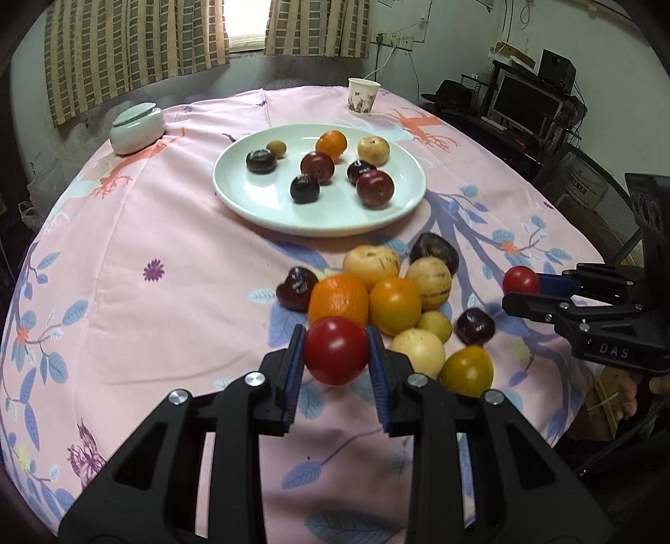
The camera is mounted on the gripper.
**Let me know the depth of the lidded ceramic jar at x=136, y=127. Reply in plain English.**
The camera is separated from the lidded ceramic jar at x=136, y=127 by 13.5 in.

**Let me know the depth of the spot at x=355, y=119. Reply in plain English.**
The camera is separated from the spot at x=355, y=119 by 19.0 in.

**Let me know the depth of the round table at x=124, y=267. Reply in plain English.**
The camera is separated from the round table at x=124, y=267 by 7.9 in.

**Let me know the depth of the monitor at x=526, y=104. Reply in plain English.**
The camera is separated from the monitor at x=526, y=104 by 36.6 in.

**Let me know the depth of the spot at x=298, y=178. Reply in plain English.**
The camera is separated from the spot at x=298, y=178 by 10.1 in.

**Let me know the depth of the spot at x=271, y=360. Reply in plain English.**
The camera is separated from the spot at x=271, y=360 by 3.6 in.

